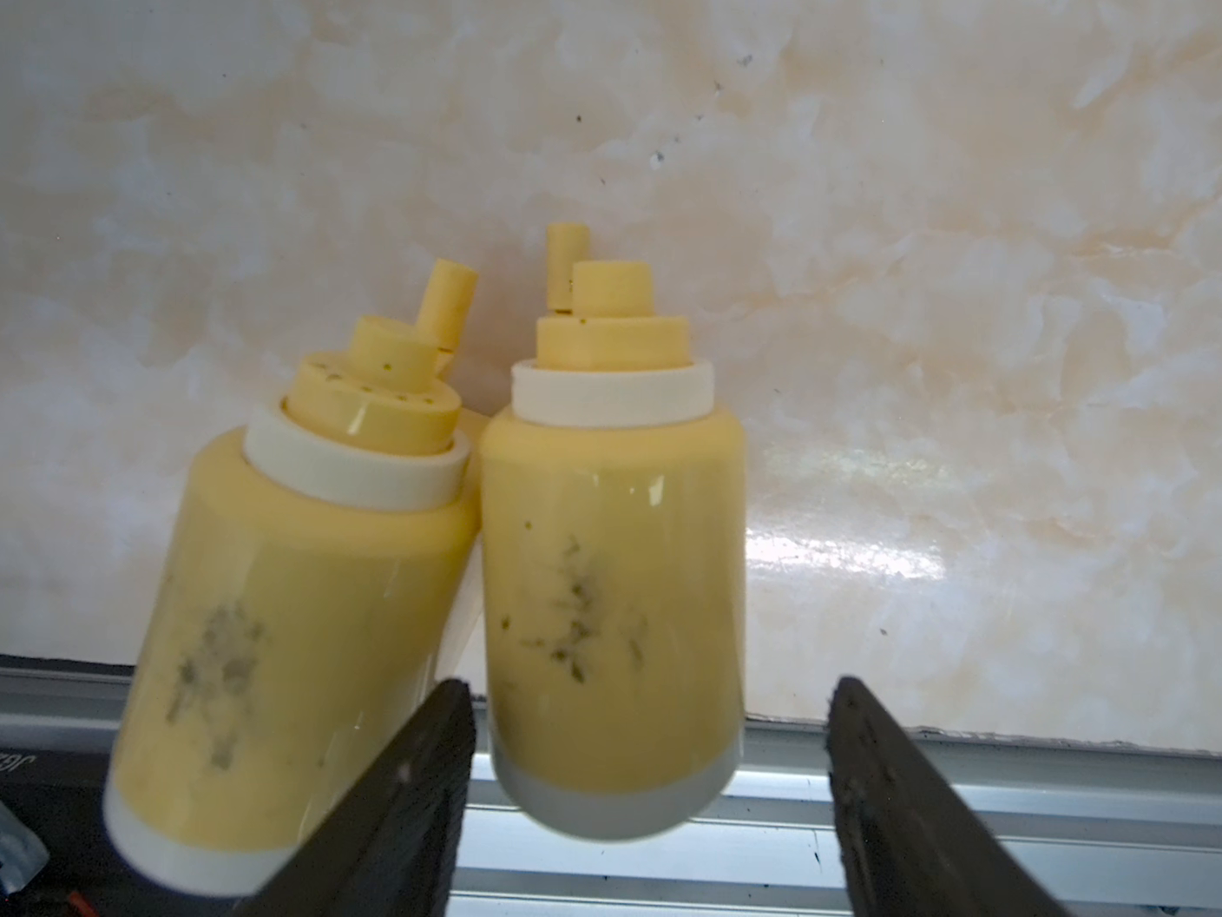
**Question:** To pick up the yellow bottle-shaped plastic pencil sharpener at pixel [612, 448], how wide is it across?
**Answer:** Approximately 4.1 cm

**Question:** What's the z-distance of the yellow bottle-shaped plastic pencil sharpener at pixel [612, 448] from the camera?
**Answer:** Approximately 8.7 cm

